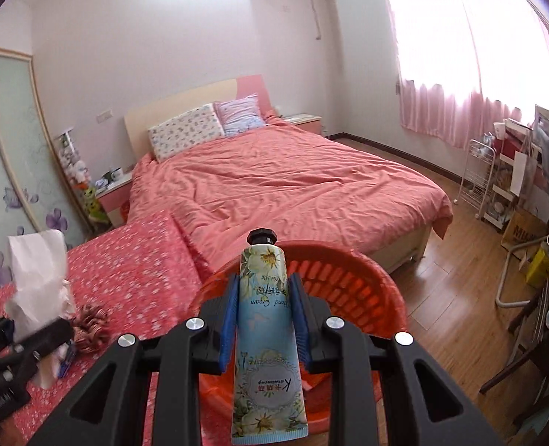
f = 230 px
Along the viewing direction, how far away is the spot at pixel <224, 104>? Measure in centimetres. 200.9 centimetres
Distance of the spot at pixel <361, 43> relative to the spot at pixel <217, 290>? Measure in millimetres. 2955 millimetres
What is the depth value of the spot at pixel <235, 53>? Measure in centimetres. 190.8 centimetres
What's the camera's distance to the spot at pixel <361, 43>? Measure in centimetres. 192.8 centimetres
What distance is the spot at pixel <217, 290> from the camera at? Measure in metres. 0.314 metres
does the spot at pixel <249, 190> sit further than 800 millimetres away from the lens yes
